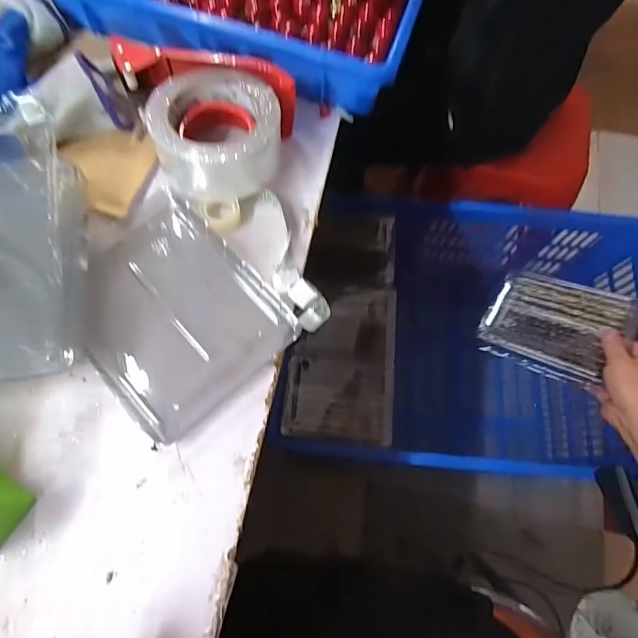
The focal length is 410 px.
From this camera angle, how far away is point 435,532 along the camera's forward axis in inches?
33.20

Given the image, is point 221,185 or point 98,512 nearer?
point 98,512

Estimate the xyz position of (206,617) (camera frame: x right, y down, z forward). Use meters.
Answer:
(-0.081, 0.215, 0.282)

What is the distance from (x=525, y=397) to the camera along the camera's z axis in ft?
3.466

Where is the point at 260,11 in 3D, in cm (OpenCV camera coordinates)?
(-5.9, -30.6, 42.5)

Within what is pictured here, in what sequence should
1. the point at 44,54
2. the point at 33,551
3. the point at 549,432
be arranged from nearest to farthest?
the point at 33,551, the point at 44,54, the point at 549,432

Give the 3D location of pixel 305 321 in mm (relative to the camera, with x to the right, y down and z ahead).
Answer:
(-12, 3, 352)

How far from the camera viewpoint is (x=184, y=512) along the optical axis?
0.304 metres

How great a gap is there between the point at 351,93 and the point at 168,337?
290mm

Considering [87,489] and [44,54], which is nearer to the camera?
[87,489]

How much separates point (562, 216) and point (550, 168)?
0.346 ft

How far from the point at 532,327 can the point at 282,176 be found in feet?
1.402

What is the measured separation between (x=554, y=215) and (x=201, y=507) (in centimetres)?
80.0

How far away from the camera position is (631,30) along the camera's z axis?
1539 mm

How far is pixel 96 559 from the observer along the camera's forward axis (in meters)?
0.290

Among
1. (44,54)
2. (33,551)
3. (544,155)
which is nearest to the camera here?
(33,551)

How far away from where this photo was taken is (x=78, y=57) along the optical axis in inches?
15.02

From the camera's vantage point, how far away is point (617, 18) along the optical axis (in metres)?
1.544

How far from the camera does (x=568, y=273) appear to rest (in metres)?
0.889

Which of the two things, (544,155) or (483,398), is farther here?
(483,398)

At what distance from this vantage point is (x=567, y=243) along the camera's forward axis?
0.842 m

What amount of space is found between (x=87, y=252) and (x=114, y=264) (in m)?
0.022

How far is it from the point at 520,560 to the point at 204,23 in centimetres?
115.6
